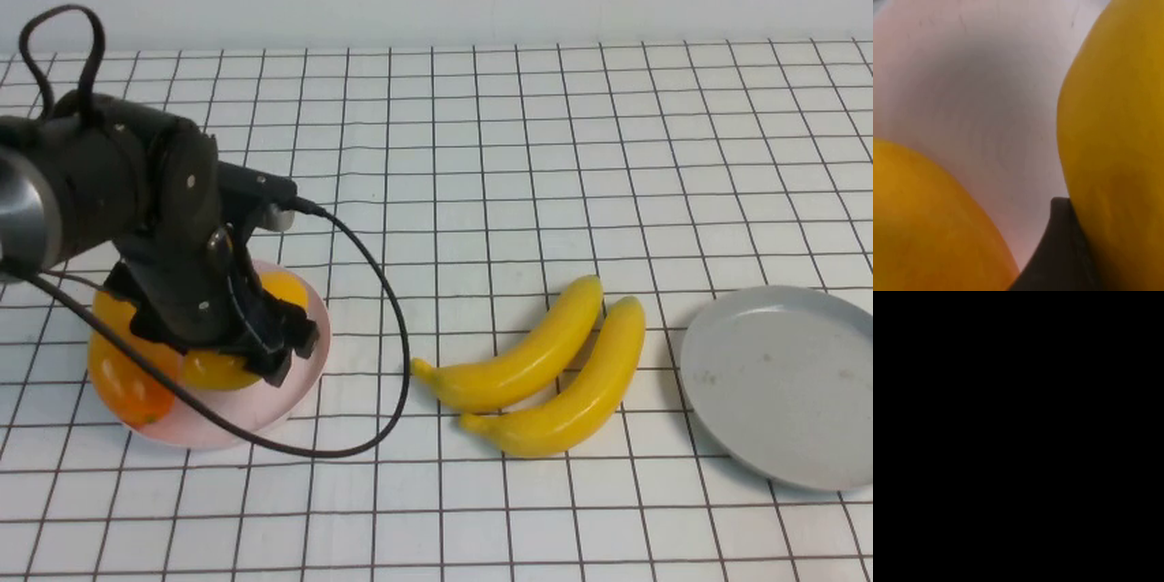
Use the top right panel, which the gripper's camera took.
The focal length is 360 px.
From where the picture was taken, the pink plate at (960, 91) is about 18.7 centimetres away.
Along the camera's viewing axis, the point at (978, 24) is 17.7 centimetres out.
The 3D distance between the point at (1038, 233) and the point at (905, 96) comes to 10.0 centimetres.
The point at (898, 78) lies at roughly 18.8 centimetres from the camera.
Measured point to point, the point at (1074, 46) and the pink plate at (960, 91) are 6.1 centimetres apart.
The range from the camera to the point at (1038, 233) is 19.6 centimetres.
